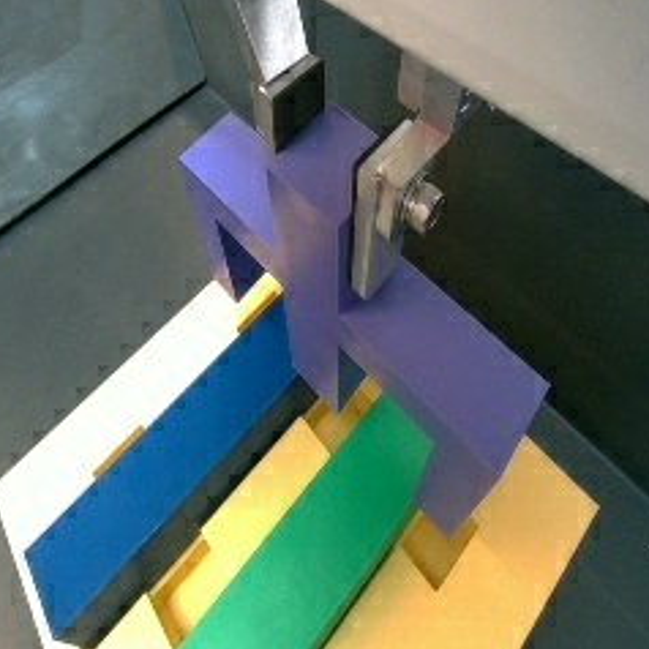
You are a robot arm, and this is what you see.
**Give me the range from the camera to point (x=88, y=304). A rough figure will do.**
Approximately 354 millimeters.

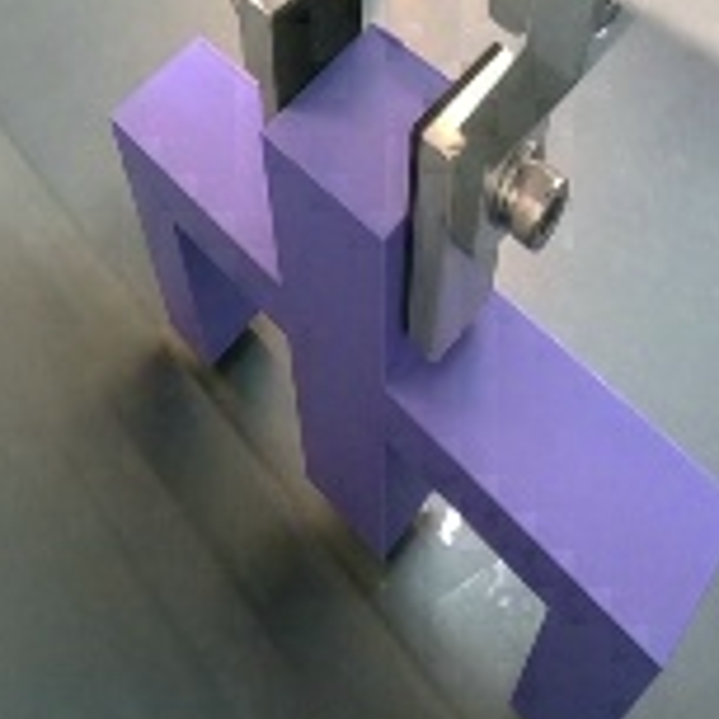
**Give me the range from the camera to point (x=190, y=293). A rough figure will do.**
Approximately 217 millimeters.

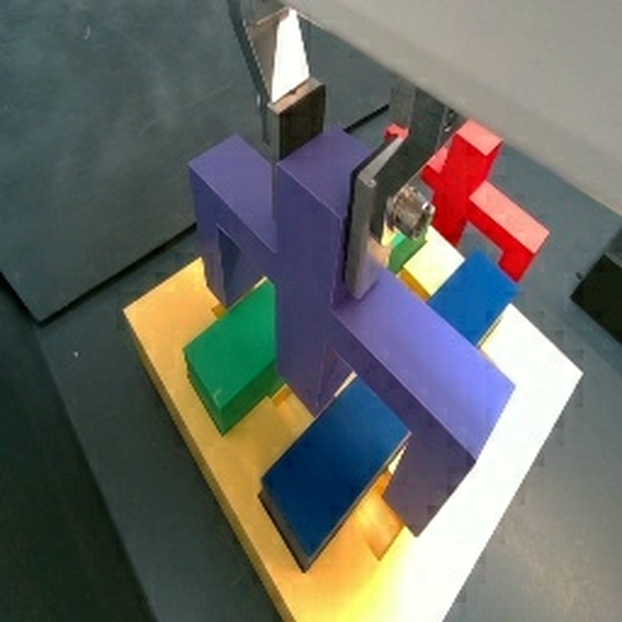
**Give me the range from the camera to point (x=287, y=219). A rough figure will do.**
Approximately 141 millimeters.

